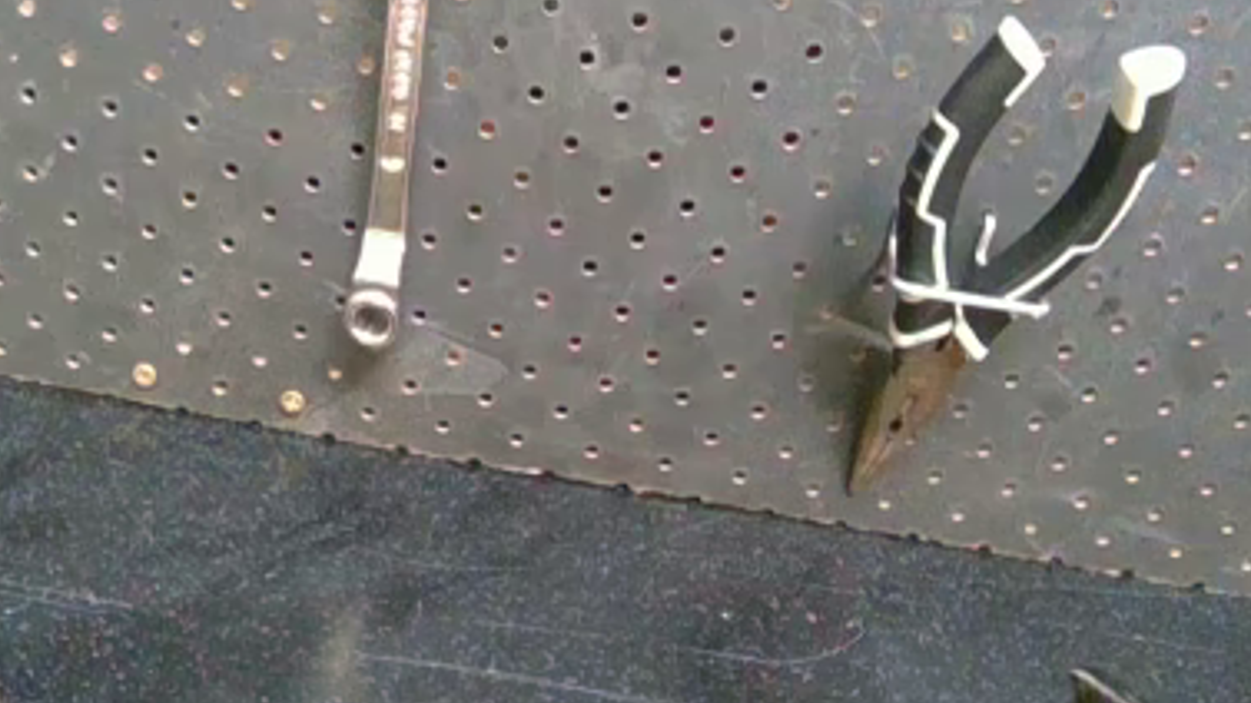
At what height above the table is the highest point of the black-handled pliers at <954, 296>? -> About 0.177 m.
